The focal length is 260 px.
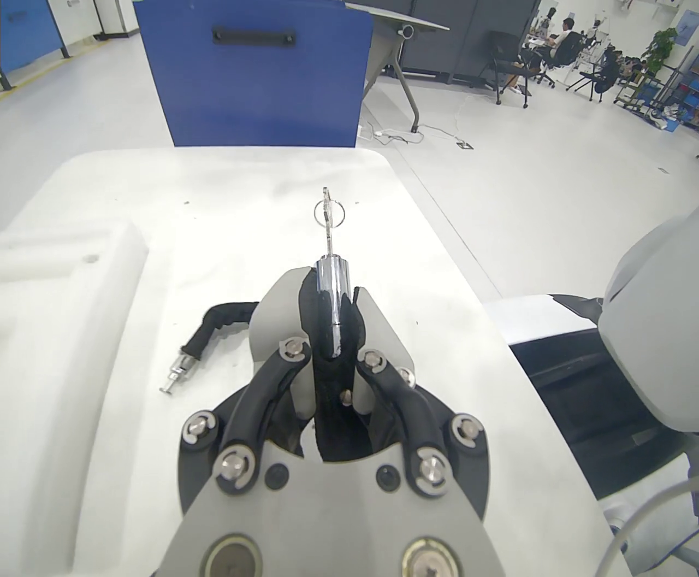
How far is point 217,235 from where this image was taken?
1.113ft

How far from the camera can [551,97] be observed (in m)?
4.00

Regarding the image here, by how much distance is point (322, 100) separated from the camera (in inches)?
19.85

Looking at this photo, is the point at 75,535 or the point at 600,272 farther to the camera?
the point at 600,272

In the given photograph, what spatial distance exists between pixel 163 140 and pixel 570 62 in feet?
21.75

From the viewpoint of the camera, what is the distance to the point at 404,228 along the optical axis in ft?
1.27

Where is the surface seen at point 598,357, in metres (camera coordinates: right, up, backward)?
(0.573, -0.138, -0.529)

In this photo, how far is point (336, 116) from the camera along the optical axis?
0.53 metres

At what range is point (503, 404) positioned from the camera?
0.23m

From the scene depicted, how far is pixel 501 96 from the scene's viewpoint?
3.51 m

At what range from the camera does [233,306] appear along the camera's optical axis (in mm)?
246

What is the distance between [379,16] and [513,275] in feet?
6.09

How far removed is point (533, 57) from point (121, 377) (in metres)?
6.14

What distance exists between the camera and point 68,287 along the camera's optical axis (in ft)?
0.75

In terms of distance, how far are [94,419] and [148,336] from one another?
3.03 inches

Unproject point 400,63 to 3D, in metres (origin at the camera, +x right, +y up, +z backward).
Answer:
(0.888, 3.084, -3.349)

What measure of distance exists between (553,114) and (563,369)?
4521 mm

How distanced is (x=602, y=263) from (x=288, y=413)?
2.10 m

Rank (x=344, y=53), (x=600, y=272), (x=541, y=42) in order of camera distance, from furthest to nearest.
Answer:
(x=541, y=42)
(x=600, y=272)
(x=344, y=53)

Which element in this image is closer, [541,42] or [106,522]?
[106,522]

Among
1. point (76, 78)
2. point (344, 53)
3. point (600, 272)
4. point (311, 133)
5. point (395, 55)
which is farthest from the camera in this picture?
point (76, 78)

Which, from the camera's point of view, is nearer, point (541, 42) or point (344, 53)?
point (344, 53)

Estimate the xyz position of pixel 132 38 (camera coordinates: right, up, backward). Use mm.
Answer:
(-3347, 4228, -3860)
